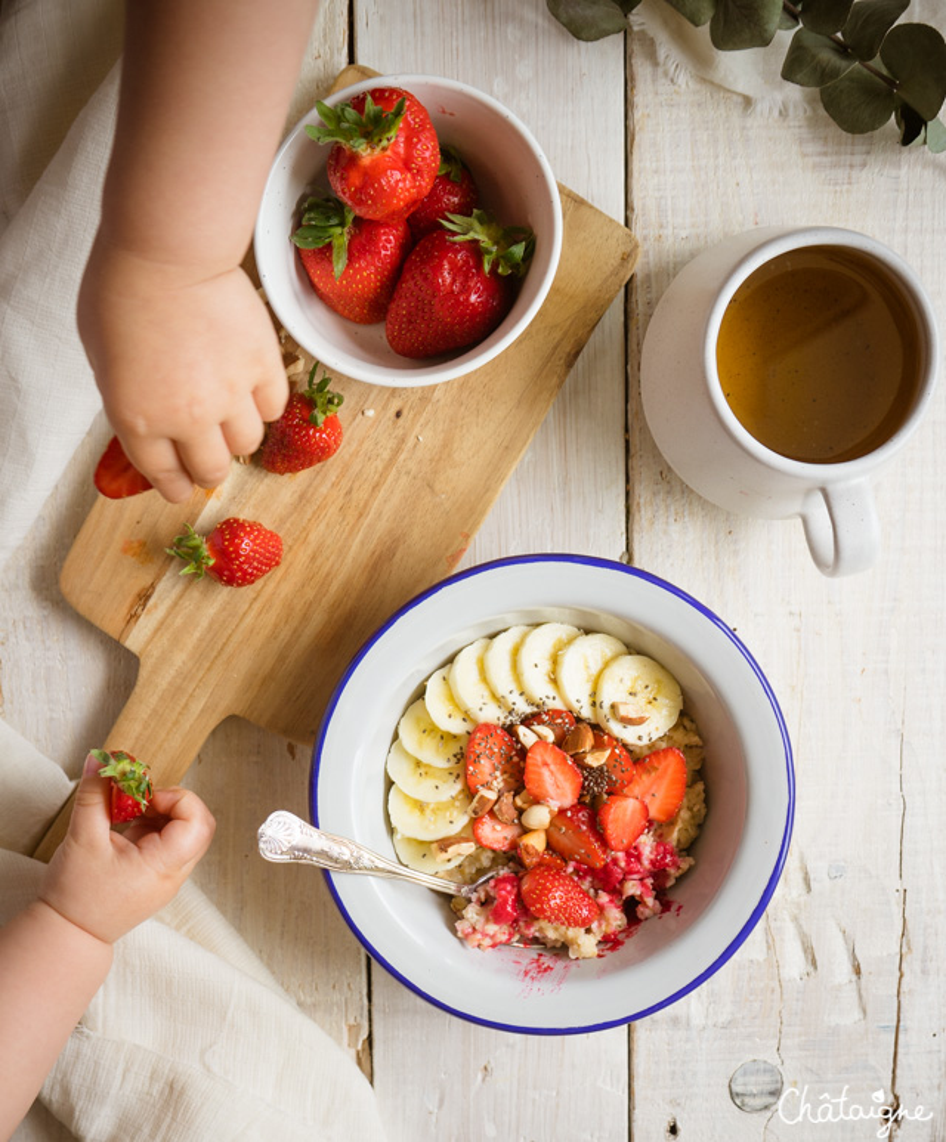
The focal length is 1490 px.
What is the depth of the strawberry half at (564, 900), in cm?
58.7
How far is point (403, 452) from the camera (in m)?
0.61
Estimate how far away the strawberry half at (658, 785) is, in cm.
59.7
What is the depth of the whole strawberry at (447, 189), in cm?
58.4
